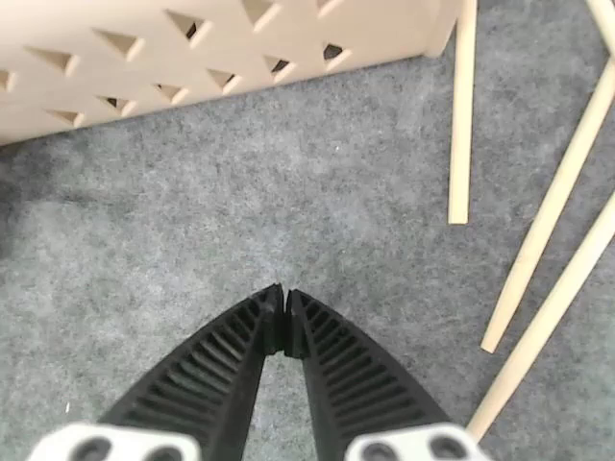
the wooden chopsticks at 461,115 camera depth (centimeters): 14
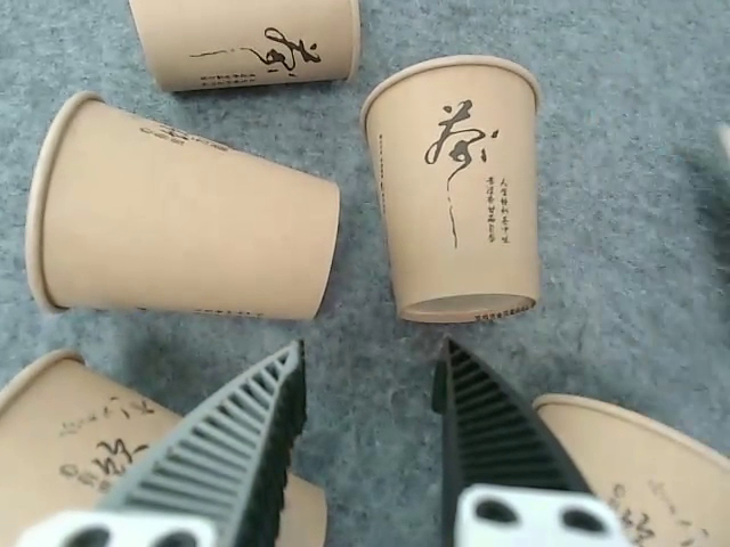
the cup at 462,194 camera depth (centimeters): 17
